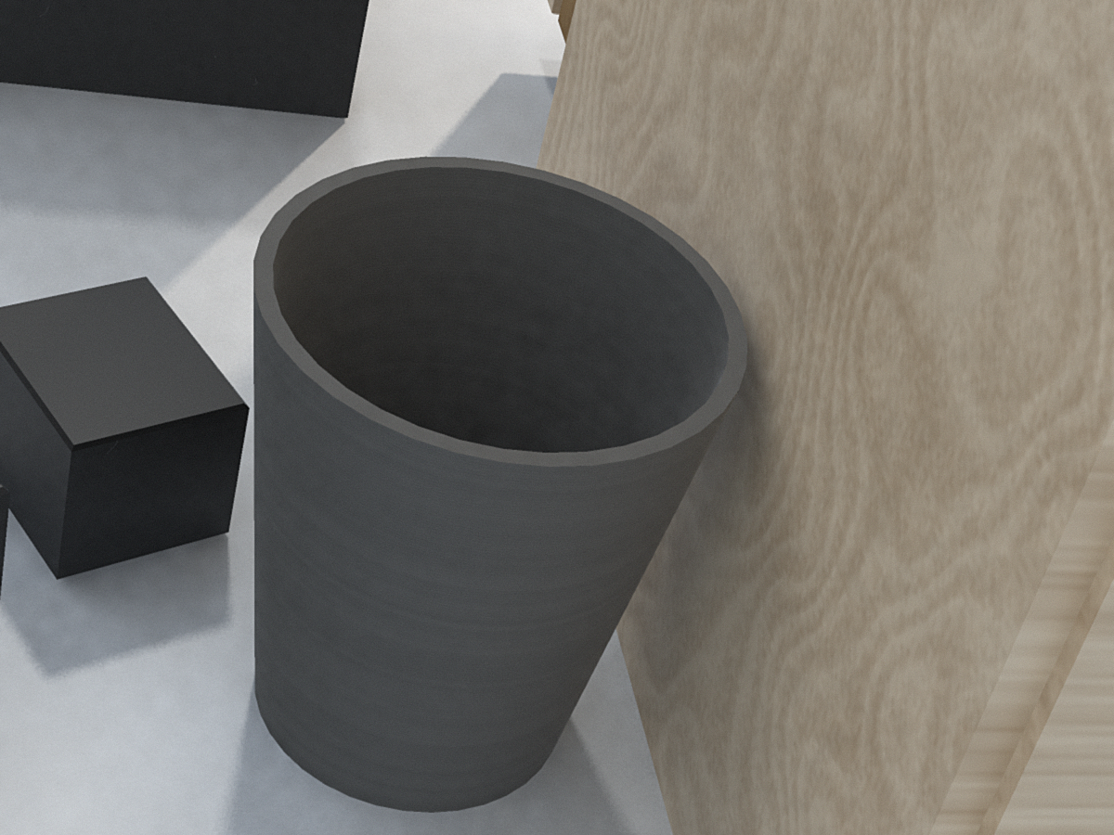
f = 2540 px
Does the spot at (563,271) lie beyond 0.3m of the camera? yes
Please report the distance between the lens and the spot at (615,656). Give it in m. 0.461m
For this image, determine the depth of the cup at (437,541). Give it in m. 0.373m
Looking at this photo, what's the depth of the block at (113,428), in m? 0.433m
